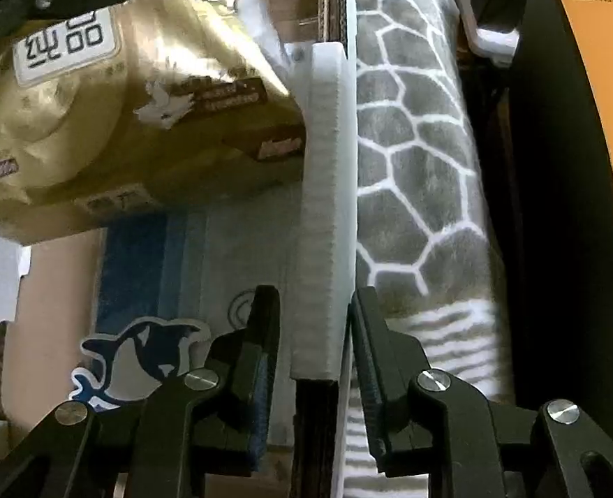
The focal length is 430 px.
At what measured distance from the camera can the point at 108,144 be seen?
0.137 m

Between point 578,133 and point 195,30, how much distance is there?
0.132m

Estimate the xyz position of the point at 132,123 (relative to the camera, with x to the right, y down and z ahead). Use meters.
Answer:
(-0.060, -0.041, 0.133)

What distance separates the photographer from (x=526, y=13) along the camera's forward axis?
0.154 m

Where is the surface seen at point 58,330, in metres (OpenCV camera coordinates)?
(-0.115, 0.041, 0.175)

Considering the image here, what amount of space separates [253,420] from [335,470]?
3.3cm

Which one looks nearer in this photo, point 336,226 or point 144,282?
point 336,226

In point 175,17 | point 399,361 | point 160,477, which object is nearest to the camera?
point 160,477

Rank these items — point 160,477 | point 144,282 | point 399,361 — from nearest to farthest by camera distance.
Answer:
point 160,477, point 399,361, point 144,282

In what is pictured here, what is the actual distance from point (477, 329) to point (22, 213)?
0.186 metres

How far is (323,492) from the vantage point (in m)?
0.092

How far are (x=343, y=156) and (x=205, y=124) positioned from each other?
0.177 ft

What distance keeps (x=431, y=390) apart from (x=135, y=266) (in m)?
0.135

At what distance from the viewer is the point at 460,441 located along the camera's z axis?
0.065 metres

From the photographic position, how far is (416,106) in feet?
0.559

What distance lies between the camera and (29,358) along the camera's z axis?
0.175 meters

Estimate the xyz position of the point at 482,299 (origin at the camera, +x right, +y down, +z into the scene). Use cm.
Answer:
(6.3, 1.9, 14.5)

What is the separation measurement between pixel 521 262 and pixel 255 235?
0.131 metres

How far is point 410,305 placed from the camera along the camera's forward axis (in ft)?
0.494

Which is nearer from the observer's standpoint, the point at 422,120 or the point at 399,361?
the point at 399,361

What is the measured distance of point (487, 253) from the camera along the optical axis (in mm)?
152

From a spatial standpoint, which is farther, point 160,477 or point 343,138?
point 343,138

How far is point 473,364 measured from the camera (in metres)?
0.139
